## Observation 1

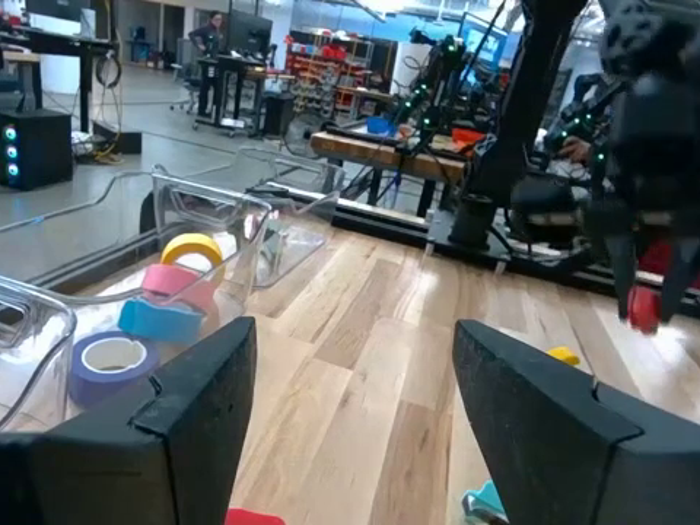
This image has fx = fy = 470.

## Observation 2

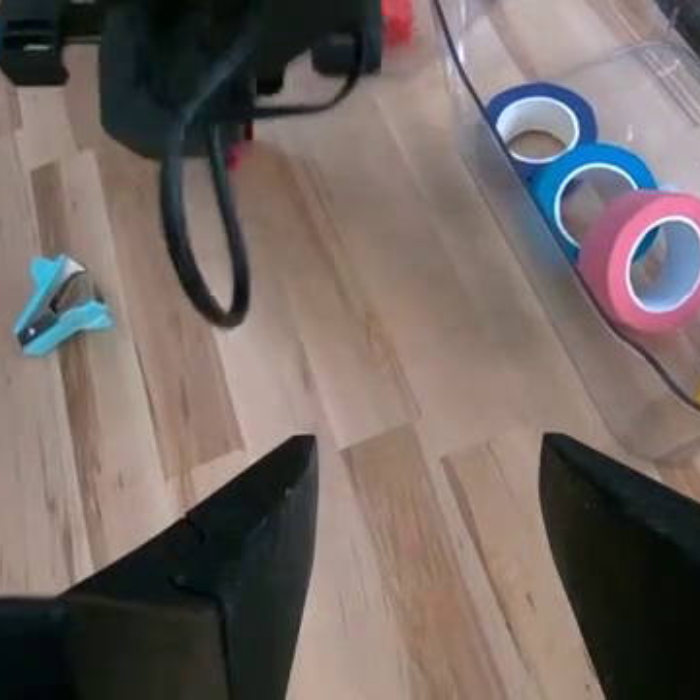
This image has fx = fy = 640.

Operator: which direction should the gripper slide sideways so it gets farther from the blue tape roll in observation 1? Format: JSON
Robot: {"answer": "right"}
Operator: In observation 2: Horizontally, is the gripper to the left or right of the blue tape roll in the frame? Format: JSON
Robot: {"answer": "left"}
